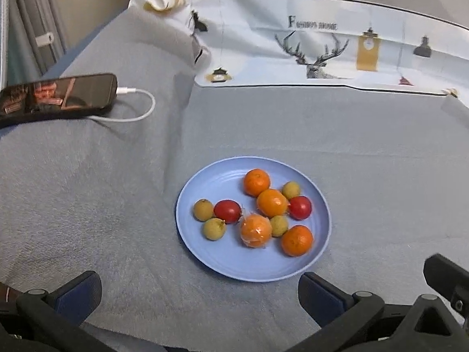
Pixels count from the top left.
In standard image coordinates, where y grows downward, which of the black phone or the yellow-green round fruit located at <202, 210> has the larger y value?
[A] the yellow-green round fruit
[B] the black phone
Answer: A
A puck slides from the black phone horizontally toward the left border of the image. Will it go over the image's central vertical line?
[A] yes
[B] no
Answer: B
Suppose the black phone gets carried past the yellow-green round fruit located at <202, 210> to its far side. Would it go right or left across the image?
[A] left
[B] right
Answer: B
